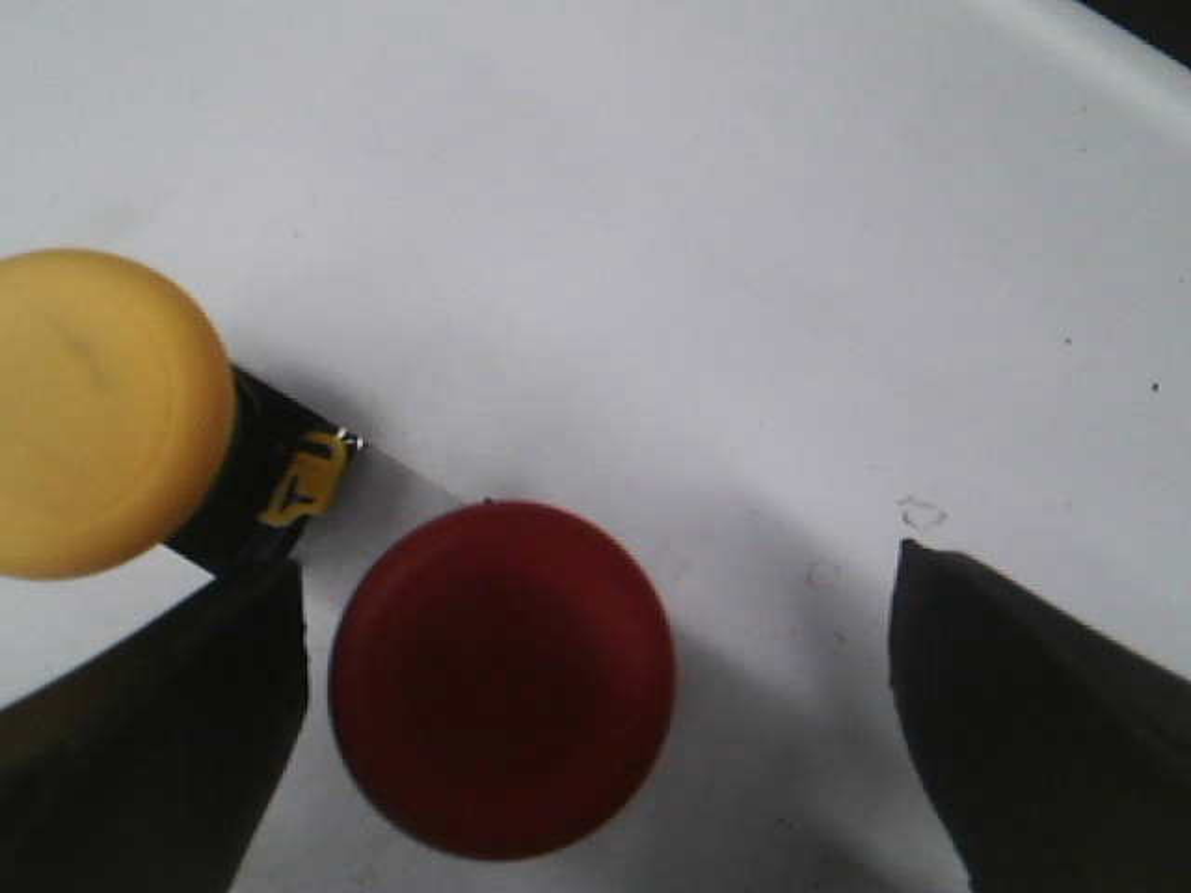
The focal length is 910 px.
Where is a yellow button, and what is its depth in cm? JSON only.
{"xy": [118, 391], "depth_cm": 10.3}
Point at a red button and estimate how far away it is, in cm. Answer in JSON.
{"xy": [503, 665], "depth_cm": 10.0}
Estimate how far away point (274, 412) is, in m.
0.142
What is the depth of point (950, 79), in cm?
19.9
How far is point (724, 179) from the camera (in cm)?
19.2
